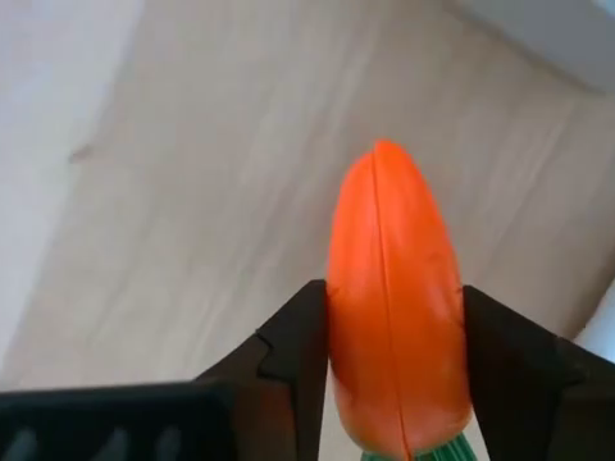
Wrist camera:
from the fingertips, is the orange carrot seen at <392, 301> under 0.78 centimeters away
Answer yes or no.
no
